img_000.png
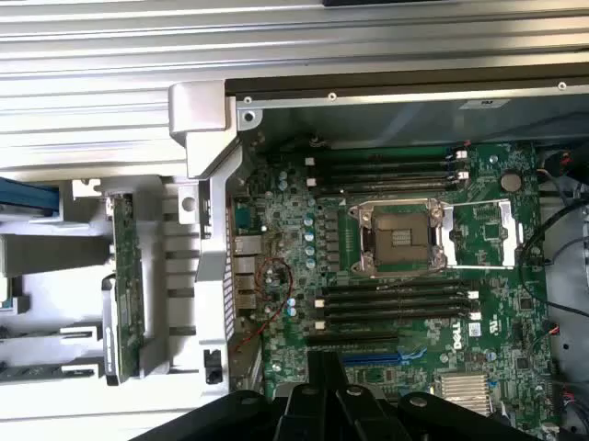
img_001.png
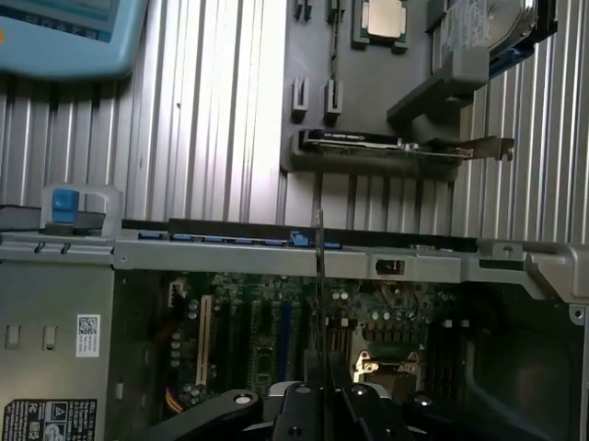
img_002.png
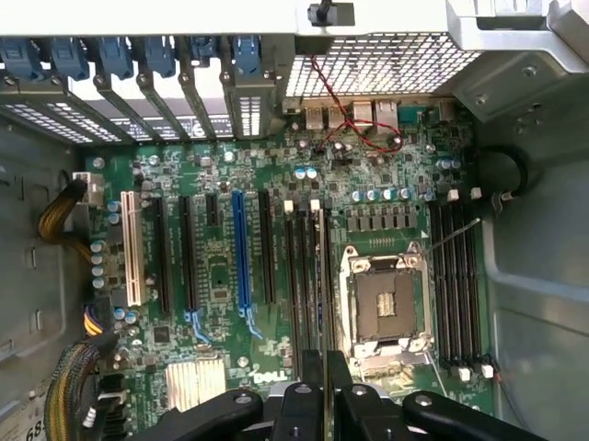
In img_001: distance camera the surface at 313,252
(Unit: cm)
About 23 centimeters
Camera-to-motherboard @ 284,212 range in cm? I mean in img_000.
About 36 centimeters
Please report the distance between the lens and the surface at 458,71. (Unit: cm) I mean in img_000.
About 22 centimeters
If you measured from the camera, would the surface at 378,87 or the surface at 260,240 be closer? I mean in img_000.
The surface at 378,87
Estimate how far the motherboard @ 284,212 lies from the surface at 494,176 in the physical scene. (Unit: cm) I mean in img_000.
About 21 centimeters
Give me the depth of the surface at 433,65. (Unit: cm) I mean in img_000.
About 38 centimeters
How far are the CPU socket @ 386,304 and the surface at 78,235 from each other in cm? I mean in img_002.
About 25 centimeters
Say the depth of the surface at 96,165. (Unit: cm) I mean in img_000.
About 38 centimeters
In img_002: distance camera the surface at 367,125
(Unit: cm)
About 28 centimeters
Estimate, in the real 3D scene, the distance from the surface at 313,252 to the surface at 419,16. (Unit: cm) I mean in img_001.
About 34 centimeters
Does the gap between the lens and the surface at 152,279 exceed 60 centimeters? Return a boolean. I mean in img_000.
False
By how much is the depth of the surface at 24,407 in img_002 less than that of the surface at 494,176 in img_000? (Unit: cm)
16 centimeters
